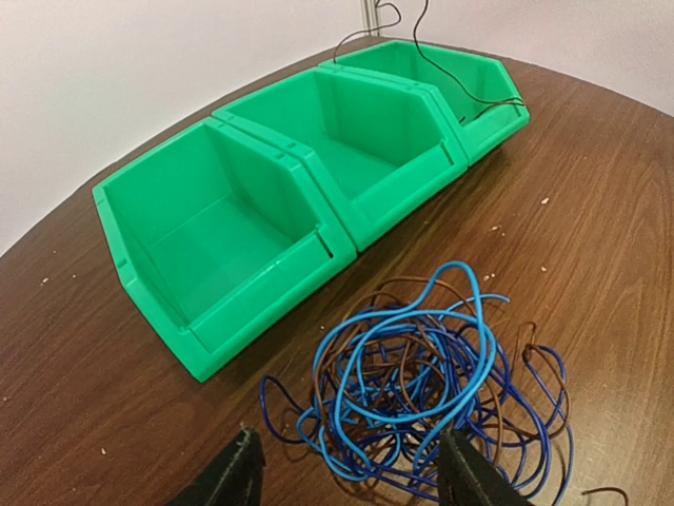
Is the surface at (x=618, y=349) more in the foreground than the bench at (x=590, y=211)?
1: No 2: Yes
2: Yes

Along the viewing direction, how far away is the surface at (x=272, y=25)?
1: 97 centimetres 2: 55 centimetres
2: 55 centimetres

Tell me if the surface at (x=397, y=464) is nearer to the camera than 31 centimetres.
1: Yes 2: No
1: Yes

